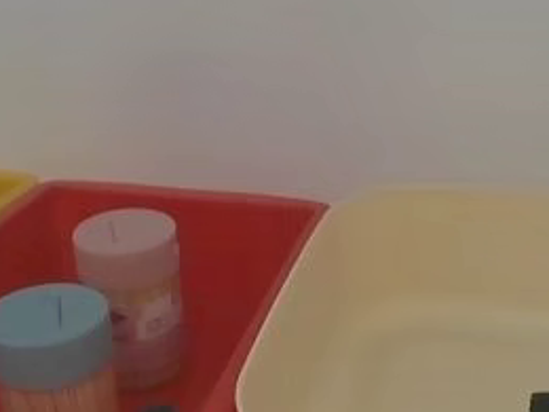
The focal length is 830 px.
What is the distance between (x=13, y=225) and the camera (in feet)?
1.543

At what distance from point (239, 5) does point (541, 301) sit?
24.9 centimetres

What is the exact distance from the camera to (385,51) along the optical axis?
49.4 centimetres

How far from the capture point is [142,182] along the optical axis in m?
0.562

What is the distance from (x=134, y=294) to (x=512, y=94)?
24.8cm

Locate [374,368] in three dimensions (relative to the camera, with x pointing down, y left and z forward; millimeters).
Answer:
(84, -52, 423)

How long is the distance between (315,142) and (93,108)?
149mm

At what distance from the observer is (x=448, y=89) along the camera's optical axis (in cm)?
49.1

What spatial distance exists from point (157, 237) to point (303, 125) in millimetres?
162

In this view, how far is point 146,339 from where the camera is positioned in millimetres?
398

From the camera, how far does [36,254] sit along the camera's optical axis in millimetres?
490

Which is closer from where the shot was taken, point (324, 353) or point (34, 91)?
point (324, 353)

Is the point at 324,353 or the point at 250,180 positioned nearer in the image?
the point at 324,353

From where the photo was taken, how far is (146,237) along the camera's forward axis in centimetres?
39.8

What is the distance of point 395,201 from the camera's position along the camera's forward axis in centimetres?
46.2

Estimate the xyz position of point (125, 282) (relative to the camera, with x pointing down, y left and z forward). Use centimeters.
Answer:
(3.5, 6.8, 38.7)

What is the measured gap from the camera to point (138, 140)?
1.825 feet

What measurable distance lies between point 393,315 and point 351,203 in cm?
6.9

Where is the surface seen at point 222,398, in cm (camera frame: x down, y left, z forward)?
(7.2, 1.9, 31.1)

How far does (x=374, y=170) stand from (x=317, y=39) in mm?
88
